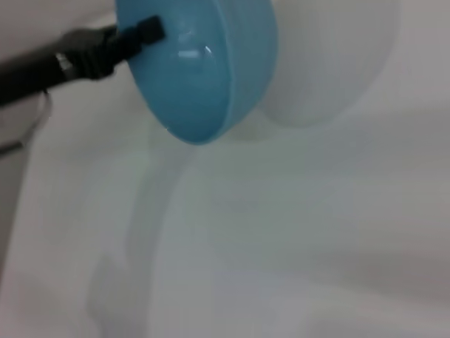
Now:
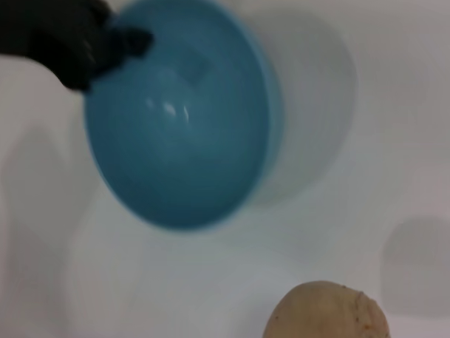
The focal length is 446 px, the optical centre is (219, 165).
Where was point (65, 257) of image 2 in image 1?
[149, 324]
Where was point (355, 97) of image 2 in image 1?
[340, 102]
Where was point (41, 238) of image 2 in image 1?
[129, 313]
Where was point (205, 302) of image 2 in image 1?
[266, 330]
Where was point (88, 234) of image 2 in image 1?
[162, 297]
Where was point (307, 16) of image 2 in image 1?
[286, 54]
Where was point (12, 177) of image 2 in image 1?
[101, 267]
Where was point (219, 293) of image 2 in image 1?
[275, 317]
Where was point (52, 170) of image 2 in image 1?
[128, 250]
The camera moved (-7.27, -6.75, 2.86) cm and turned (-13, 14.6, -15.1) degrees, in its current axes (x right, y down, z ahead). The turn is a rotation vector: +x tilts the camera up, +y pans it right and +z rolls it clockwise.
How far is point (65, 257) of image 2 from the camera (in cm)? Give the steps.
Same point in image 1: (149, 324)
Lens distortion: small
Without the rotation = (149, 324) rotated by (13, -14.6, 15.1) degrees = (4, 187)
Parallax in y = 187 - 257 = -70 px
Pixels from centre = 187 - 165 = 22 px
Depth = (focal length * move down - pixels from centre * move ahead) / parallax = (446 * (-6.75) - 22 * 2.86) / (-70) = (-3010.5 - 62.92) / (-70) = -3073.42 / (-70) = 43.9 cm
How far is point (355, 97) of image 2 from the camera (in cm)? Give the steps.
Same point in image 1: (340, 102)
Lens distortion: small
Without the rotation = (340, 102) rotated by (13, -14.6, 15.1) degrees = (253, 19)
Parallax in x = 253 - 355 = -102 px
Pixels from centre = 253 - 219 = 34 px
Depth = (focal length * move right - pixels from centre * move ahead) / parallax = (446 * (-7.27) - 34 * 2.86) / (-102) = (-3242.42 - 97.24) / (-102) = -3339.66 / (-102) = 32.7 cm
